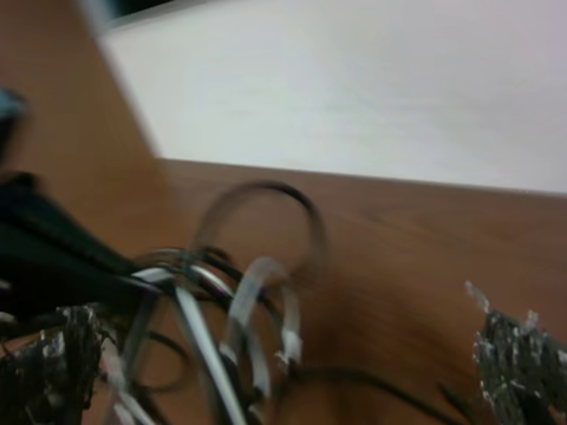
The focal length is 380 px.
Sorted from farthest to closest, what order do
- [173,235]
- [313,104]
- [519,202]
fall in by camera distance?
[173,235], [313,104], [519,202]

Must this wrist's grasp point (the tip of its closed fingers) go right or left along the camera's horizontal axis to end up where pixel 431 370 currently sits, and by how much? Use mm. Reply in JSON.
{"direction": "right", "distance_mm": 159}

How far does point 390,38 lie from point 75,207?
2.768ft

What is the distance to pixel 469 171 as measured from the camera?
62.7 cm

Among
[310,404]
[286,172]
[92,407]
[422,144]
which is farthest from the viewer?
[286,172]

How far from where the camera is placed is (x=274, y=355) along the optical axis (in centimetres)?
47.2

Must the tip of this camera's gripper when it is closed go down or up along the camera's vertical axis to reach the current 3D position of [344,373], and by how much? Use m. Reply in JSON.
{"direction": "down", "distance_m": 0.147}

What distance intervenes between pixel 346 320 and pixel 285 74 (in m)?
0.463

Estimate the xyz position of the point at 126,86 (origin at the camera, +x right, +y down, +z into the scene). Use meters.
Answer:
(-0.424, -0.341, 1.027)

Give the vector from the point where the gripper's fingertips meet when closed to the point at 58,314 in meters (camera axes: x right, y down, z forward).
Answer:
(-0.115, 0.019, 0.101)

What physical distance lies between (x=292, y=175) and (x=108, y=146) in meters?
0.534

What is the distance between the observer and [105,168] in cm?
102.5

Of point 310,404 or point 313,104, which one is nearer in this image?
point 310,404

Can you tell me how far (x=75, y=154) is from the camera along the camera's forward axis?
3.139 ft

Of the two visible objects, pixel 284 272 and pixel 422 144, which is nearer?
pixel 284 272

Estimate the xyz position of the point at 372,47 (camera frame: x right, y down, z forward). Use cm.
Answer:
(13.9, -25.7, 59.6)

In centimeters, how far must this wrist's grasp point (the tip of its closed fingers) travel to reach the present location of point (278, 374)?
38.8

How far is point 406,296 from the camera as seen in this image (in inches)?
19.44

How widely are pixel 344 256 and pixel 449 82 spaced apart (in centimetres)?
30.1

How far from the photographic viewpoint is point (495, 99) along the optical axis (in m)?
0.542

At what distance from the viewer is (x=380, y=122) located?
66.3cm

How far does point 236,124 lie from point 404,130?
15.18 inches

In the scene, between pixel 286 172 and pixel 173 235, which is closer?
pixel 173 235

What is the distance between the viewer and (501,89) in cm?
53.1

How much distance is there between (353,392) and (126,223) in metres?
0.647

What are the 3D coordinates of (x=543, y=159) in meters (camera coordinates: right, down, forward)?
(0.376, -0.076, 0.553)

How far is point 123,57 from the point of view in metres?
0.960
